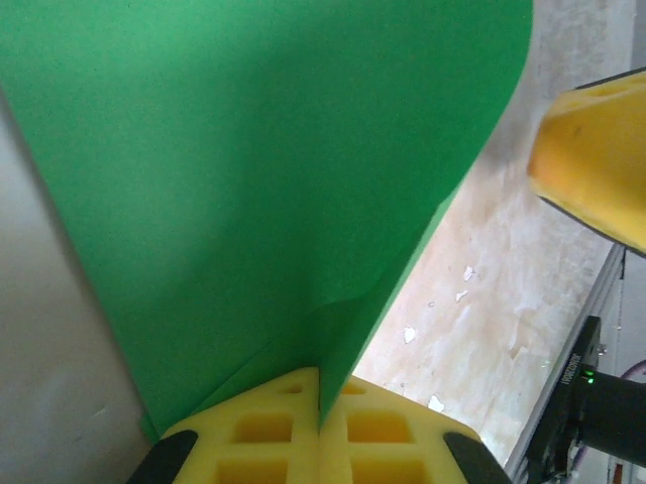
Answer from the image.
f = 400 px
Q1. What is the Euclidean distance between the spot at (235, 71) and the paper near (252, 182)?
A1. approx. 2.1 centimetres

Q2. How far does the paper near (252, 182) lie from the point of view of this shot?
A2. approx. 8.2 centimetres

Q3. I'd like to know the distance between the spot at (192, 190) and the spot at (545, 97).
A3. approx. 22.0 centimetres

